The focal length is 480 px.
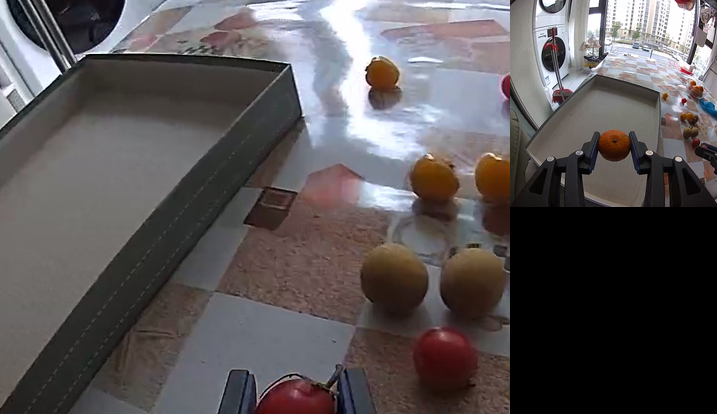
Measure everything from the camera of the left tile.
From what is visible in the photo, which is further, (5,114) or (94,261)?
(5,114)

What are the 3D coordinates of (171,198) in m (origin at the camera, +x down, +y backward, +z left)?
(-0.004, -0.213, 0.038)

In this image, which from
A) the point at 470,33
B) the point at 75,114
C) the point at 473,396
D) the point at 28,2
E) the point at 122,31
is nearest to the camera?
the point at 473,396

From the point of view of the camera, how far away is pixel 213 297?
0.209 meters

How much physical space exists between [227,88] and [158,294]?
0.148 metres

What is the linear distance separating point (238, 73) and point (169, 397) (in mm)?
197

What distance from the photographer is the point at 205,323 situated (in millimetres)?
200

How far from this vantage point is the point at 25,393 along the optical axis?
163mm

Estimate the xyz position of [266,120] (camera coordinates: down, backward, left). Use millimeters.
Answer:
(-47, -256, -5)

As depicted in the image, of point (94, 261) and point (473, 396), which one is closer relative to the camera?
point (473, 396)

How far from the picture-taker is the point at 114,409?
182 mm

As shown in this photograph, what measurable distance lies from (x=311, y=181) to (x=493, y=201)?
91 millimetres

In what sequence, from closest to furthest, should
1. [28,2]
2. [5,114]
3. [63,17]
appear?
[28,2] < [5,114] < [63,17]

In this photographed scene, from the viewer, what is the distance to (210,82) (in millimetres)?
311

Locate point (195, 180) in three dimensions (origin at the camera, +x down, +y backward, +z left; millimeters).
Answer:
(-13, -223, 28)

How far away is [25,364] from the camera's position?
210 millimetres

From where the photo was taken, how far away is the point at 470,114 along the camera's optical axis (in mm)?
246

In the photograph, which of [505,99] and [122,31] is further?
[122,31]

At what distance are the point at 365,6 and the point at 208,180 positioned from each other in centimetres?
23.9

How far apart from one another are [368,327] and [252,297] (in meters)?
0.053

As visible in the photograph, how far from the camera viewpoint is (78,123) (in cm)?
36.0

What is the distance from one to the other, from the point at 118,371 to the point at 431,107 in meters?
0.218

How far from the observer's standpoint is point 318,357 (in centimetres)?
17.5
